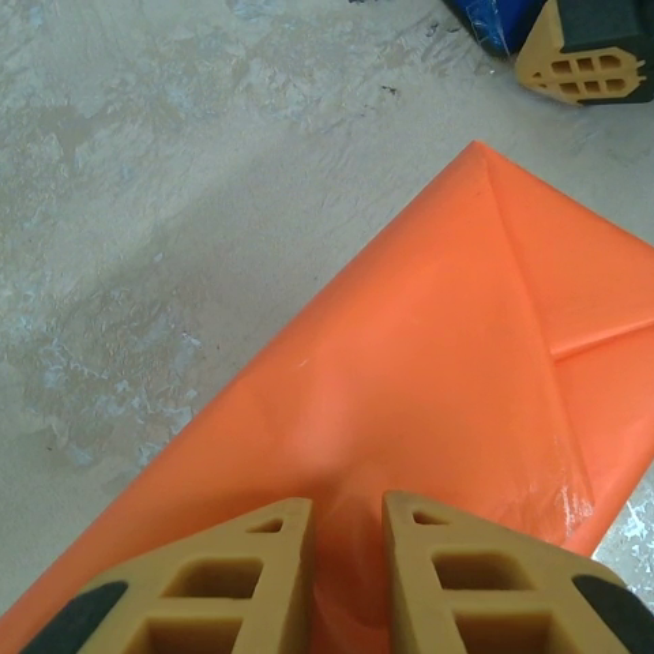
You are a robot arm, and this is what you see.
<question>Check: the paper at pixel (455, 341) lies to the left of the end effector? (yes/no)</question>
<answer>No.</answer>
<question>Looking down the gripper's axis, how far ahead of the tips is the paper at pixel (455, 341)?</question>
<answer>2 cm more.</answer>
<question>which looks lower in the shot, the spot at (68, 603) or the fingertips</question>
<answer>The spot at (68, 603) is lower in the shot.</answer>
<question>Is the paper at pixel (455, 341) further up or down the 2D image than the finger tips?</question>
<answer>In the 2D image, the paper at pixel (455, 341) appears further up.</answer>
